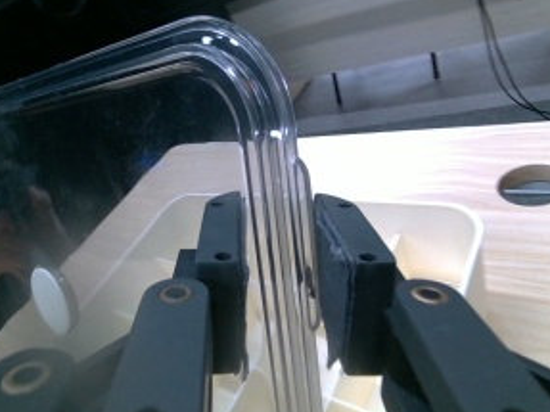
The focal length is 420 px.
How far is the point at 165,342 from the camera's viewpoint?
0.057 m

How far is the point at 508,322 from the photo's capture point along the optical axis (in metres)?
0.280

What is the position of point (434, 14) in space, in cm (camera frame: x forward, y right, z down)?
(139.7, 51.6, -62.7)

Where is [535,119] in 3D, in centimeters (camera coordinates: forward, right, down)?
(137.0, 81.4, -27.1)

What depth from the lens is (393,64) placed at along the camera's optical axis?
79.84 inches

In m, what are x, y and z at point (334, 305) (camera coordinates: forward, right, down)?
(0.084, 0.011, 0.020)

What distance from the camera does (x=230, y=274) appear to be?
0.074 meters

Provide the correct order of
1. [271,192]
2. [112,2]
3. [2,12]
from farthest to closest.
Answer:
[112,2], [2,12], [271,192]

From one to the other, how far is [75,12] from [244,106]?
1.494 meters

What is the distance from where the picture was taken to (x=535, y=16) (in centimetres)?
127.3

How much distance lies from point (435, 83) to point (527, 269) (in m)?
1.649

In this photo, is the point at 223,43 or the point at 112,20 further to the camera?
the point at 112,20

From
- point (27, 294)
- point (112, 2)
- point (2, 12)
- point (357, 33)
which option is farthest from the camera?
point (357, 33)

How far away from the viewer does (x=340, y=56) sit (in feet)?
5.453

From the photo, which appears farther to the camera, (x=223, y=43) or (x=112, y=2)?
(x=112, y=2)

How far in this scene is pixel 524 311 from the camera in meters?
0.282

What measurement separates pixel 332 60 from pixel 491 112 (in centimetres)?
61.1

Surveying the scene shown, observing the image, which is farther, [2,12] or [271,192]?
[2,12]

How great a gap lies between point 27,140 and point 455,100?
1676mm

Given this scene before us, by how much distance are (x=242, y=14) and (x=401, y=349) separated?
1.795 m

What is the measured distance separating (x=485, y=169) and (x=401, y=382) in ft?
1.177

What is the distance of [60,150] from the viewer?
0.673ft

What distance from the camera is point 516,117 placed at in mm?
1414
